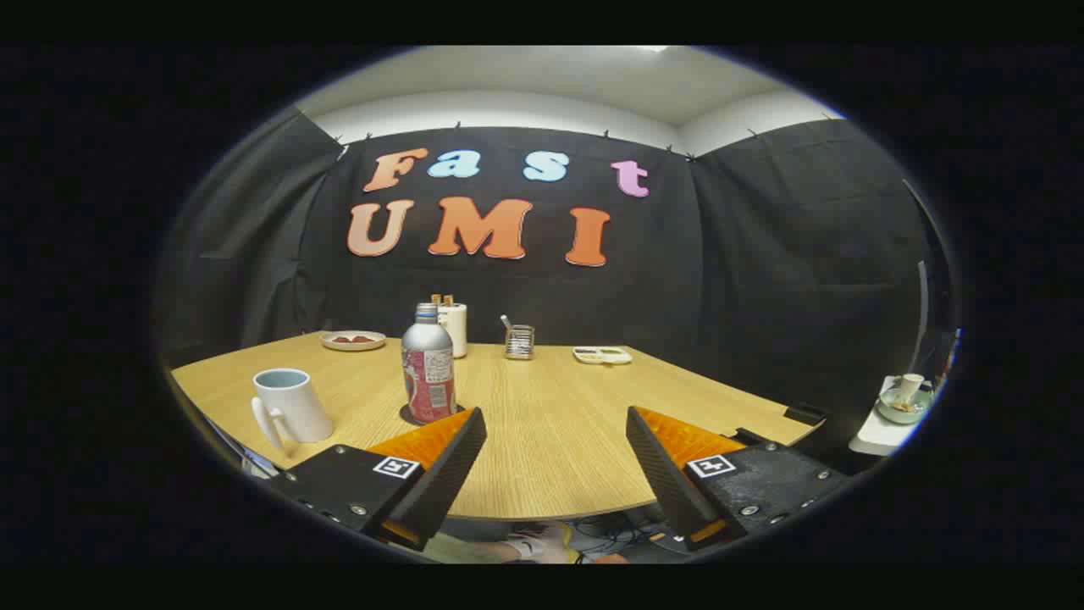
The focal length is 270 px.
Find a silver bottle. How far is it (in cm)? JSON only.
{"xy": [428, 364], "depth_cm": 30.5}
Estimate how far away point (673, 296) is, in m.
1.051
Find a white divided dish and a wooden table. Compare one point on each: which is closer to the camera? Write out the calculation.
White divided dish: at (602, 355), depth ≈ 79.6 cm
Wooden table: at (542, 424), depth ≈ 36.0 cm
Depths: 36.0 < 79.6
Closer: wooden table
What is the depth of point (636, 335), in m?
1.033
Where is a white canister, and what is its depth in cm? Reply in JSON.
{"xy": [454, 326], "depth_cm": 73.6}
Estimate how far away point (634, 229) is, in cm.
102.7
